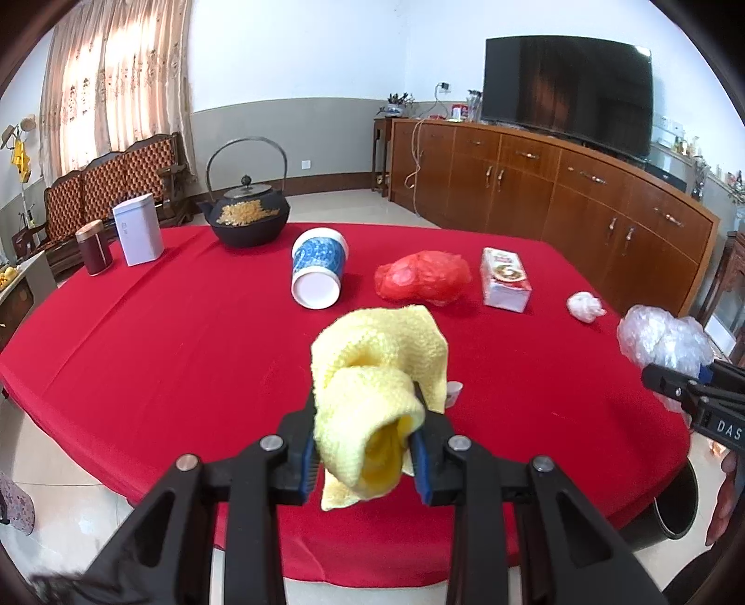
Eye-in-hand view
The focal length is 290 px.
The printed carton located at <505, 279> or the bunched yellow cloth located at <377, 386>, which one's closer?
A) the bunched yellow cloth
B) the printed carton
A) the bunched yellow cloth
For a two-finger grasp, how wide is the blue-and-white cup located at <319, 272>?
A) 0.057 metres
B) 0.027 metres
A) 0.057 metres
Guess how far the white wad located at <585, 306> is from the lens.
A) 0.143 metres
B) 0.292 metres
B) 0.292 metres
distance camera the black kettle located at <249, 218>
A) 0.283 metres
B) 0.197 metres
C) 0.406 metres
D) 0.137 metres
C) 0.406 metres
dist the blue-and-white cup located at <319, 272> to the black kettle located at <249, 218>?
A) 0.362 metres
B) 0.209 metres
B) 0.209 metres
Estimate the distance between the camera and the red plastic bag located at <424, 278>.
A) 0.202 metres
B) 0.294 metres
B) 0.294 metres
